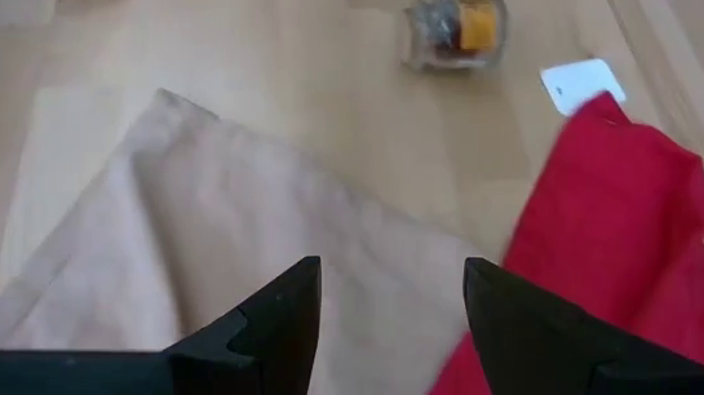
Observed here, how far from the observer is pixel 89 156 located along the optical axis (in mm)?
222

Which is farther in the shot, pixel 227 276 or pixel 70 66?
pixel 70 66

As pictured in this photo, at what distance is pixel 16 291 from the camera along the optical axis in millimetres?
191

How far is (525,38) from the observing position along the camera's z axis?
0.282 meters

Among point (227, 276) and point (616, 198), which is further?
point (616, 198)

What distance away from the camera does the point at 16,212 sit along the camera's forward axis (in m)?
0.207

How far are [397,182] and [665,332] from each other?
0.143 metres

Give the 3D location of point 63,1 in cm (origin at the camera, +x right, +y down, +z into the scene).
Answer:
(-18.4, -12.5, 26.1)

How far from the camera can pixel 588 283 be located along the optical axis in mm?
213

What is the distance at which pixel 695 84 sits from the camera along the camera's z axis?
0.279 metres

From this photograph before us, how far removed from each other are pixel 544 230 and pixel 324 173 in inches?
4.78

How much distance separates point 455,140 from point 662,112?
0.138 meters

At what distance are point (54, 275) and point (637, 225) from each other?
299mm

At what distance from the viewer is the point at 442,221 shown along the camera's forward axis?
22.6 centimetres

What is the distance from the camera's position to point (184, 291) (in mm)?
196

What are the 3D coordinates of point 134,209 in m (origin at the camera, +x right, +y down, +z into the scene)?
(-0.108, 0.006, 0.205)

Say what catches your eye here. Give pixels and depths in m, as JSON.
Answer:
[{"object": "red cloth", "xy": [609, 236], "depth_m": 0.224}, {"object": "tan cloth", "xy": [248, 225], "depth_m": 0.212}]
